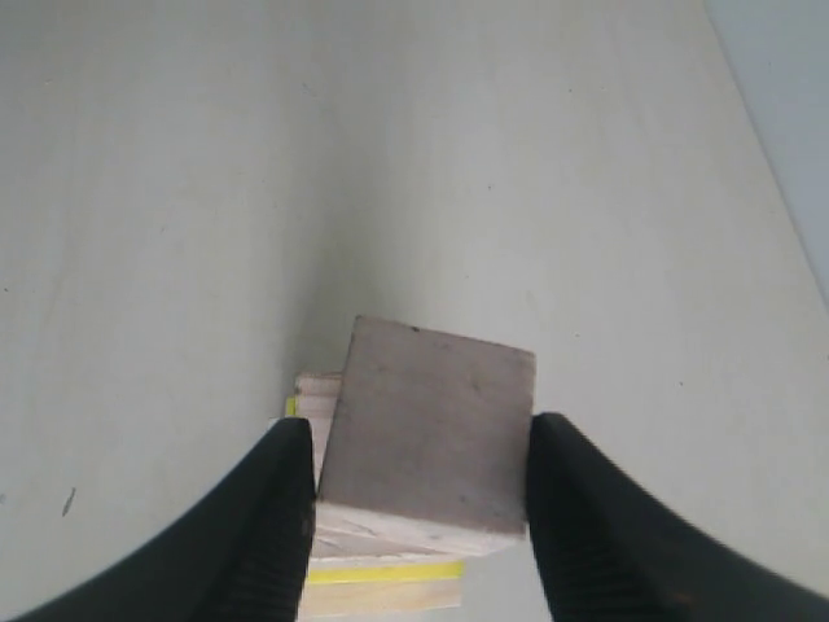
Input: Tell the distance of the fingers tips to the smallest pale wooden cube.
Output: Approximately 0.3 in
